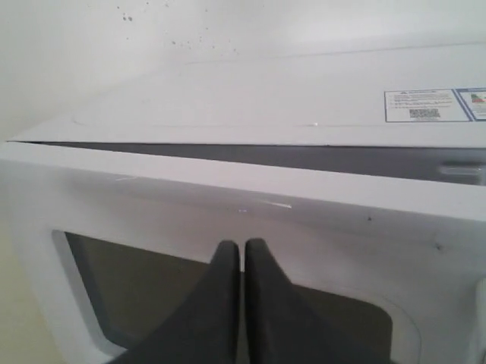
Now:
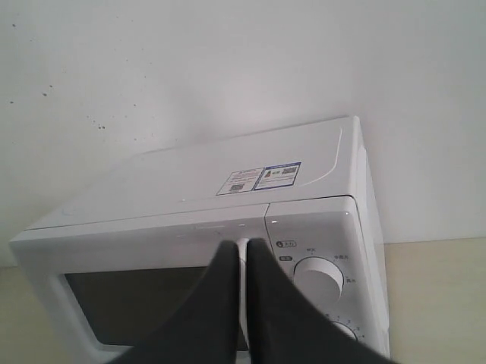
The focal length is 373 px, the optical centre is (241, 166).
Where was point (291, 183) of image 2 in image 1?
out of view
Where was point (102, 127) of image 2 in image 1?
[129, 19]
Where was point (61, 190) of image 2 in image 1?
[57, 106]
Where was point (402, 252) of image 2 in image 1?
out of view
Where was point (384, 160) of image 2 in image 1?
out of view
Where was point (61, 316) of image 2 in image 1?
[49, 294]
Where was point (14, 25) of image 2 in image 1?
out of view
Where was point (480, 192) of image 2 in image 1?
out of view
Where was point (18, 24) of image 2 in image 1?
out of view
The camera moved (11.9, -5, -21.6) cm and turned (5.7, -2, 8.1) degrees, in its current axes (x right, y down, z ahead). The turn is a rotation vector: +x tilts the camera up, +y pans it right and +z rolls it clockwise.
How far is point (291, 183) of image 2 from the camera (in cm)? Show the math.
In image 1: out of view, so can't triangulate
Estimated depth ~ 40.5 cm
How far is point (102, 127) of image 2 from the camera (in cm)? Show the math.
In image 1: (129, 19)
Lens distortion: small
With the camera's turn undone = (129, 19) rotated by (-5.7, 2, -8.1) degrees = (130, 77)
Disparity in y = 77 - 127 = -50 px
Pixels from centre = 77 - 166 = -89 px
Depth = (focal length * move down - pixels from centre * move ahead) / disparity = (373 * (-5) - (-89) * (-21.6)) / (-50) = (-1865 - 1922.4) / (-50) = -3787.4 / (-50) = 75.7 cm
